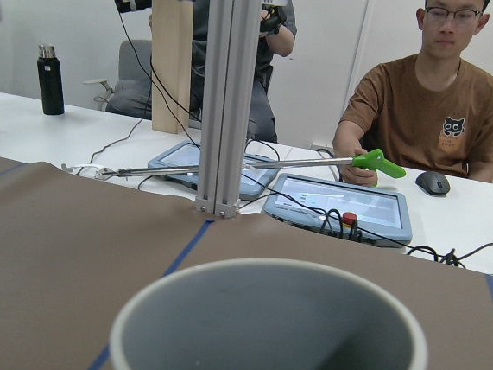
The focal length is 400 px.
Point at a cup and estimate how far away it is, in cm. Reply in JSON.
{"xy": [253, 336], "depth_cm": 15.4}
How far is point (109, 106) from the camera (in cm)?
151.9
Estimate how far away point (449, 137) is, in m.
1.32
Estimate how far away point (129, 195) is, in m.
0.68
